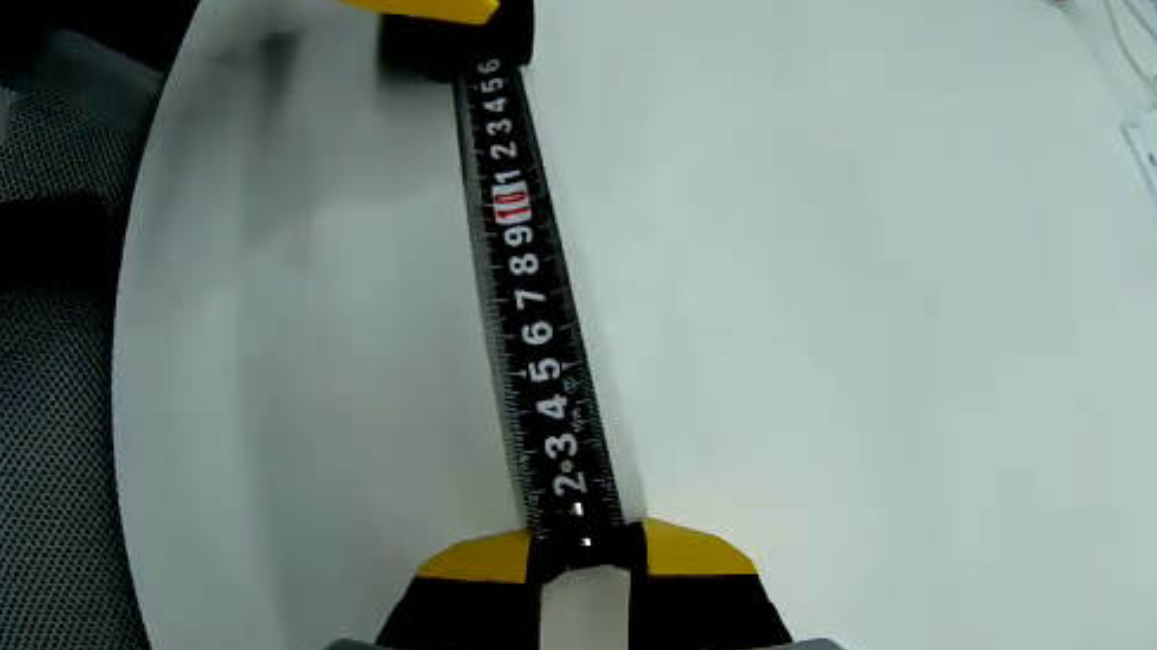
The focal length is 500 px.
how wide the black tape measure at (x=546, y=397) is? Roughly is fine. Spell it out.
Two centimetres.
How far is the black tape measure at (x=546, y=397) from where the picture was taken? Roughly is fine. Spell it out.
Twelve centimetres.
